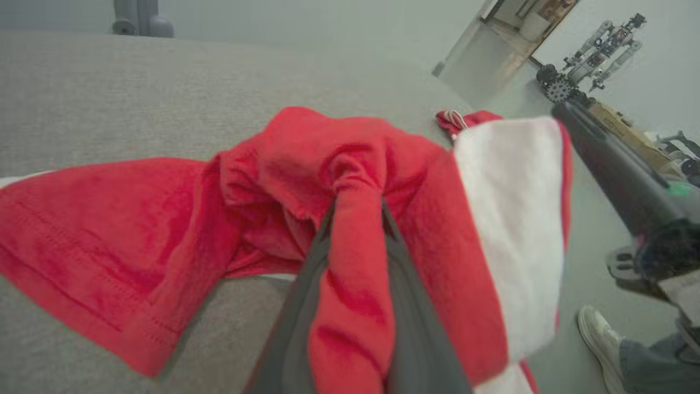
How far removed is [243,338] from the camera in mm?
149

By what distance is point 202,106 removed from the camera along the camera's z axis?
228 millimetres

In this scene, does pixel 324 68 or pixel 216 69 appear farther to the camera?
pixel 324 68

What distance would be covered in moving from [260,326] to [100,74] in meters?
0.228

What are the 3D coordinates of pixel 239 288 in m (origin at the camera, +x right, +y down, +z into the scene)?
(-0.066, 0.060, 0.162)

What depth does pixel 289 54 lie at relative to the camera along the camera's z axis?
1.180 ft

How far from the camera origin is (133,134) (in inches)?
7.19

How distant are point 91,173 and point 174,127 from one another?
6.8 centimetres

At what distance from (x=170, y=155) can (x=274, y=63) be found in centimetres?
19.4

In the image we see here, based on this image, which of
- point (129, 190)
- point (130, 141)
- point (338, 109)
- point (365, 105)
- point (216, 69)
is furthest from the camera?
point (365, 105)

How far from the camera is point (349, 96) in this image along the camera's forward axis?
36.2 cm

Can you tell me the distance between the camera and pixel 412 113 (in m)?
0.425

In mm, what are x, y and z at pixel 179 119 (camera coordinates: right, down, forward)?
(-134, -56, 209)

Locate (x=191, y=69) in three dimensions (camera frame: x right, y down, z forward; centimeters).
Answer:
(-15.0, -11.5, 25.0)

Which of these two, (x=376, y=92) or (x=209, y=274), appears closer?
(x=209, y=274)

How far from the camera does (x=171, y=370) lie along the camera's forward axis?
0.126 m

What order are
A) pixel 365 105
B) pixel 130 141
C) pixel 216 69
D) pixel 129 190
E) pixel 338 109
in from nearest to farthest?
1. pixel 129 190
2. pixel 130 141
3. pixel 216 69
4. pixel 338 109
5. pixel 365 105

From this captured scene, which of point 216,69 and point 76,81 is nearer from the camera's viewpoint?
point 76,81

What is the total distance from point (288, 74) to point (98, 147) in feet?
0.696

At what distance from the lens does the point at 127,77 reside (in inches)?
8.31

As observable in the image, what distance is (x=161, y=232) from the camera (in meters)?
0.145

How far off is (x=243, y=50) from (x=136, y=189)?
0.762 feet

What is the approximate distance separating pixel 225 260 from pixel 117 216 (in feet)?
0.203
